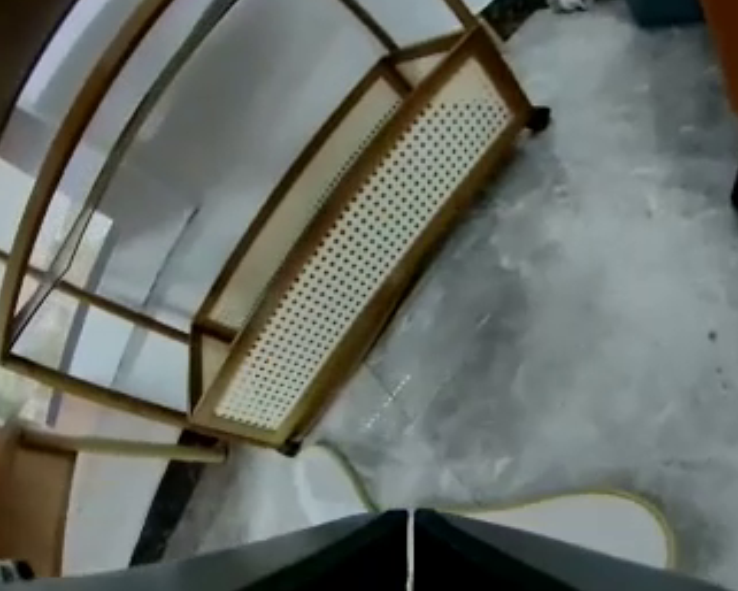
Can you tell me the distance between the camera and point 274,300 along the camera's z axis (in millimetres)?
428

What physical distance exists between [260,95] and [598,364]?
677 millimetres

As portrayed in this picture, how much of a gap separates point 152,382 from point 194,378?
255mm

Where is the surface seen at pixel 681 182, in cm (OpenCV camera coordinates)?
(33.3, -13.7, 29.0)

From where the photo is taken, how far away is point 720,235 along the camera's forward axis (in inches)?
9.36

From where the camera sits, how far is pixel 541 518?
246 mm

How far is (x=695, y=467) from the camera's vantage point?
0.585 ft

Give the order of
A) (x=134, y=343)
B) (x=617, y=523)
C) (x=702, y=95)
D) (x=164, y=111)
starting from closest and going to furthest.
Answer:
(x=617, y=523), (x=702, y=95), (x=164, y=111), (x=134, y=343)

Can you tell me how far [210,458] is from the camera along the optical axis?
29.81 inches

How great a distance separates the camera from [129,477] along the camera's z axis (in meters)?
0.749

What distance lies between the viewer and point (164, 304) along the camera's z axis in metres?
0.666

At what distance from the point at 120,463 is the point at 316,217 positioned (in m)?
0.817

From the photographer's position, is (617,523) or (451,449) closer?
(617,523)

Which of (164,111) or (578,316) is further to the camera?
(164,111)

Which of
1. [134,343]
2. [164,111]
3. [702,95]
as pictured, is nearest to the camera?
[702,95]

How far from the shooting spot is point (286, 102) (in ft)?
2.047

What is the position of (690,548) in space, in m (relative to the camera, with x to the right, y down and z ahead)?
(0.238, 0.183, 0.151)

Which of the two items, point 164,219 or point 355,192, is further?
point 164,219

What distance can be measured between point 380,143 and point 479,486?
39.4cm

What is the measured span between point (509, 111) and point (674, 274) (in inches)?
12.02

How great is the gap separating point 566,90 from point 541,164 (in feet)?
0.585

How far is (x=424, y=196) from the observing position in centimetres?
44.6

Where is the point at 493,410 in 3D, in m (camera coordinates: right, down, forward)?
(0.131, 0.121, 0.339)
